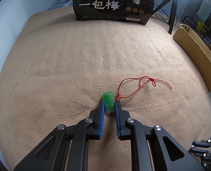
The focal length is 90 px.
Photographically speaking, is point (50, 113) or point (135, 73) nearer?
point (50, 113)

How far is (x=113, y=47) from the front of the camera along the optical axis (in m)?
0.165

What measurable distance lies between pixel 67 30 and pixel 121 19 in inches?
6.32

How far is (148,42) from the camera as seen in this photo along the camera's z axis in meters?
0.184

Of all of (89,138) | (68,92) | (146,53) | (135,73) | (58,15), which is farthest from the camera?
(58,15)

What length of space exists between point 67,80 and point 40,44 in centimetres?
13.7

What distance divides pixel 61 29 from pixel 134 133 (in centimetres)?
26.6

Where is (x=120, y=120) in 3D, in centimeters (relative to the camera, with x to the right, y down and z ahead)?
(1.4, 3.3, 8.1)

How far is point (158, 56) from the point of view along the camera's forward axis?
0.550 ft

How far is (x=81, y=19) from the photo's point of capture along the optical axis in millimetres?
207

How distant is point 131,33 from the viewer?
0.191 m

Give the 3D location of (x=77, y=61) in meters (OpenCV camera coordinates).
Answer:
(-0.049, -0.040, 0.145)

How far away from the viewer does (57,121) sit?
106 millimetres

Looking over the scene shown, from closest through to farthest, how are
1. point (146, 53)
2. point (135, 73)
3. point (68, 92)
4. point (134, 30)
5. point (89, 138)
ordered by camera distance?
1. point (89, 138)
2. point (68, 92)
3. point (135, 73)
4. point (146, 53)
5. point (134, 30)

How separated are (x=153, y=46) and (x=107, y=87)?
0.154 metres

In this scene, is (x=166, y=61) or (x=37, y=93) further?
(x=166, y=61)

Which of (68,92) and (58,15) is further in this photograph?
(58,15)

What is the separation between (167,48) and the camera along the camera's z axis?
0.185 m

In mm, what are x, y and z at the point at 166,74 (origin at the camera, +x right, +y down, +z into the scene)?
(123, -20, 150)

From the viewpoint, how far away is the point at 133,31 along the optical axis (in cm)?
19.7

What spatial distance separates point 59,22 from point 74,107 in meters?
0.261

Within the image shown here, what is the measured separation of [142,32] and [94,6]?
15.1 cm

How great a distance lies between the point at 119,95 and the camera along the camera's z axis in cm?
12.8
